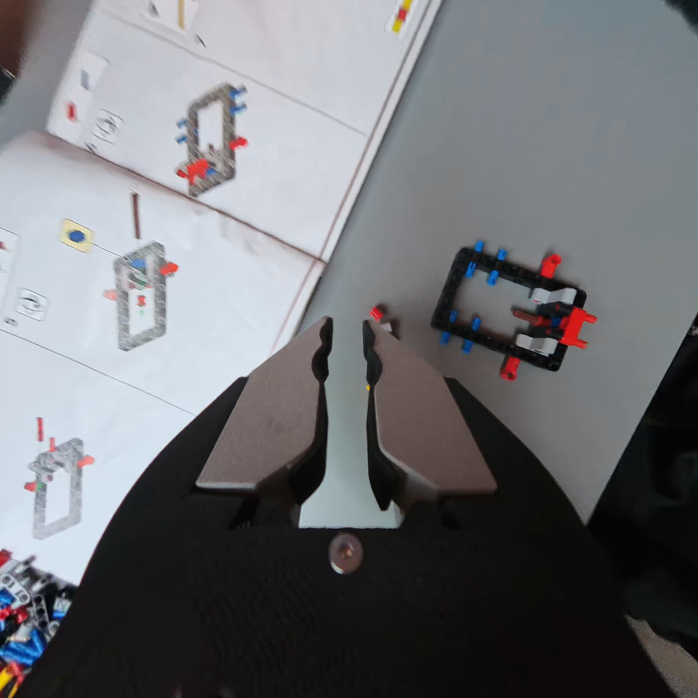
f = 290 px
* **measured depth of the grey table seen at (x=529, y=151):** 8 inches
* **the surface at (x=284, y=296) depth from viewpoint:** 7 inches
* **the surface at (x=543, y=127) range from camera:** 8 inches
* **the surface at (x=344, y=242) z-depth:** 8 inches
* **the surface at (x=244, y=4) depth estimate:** 7 inches
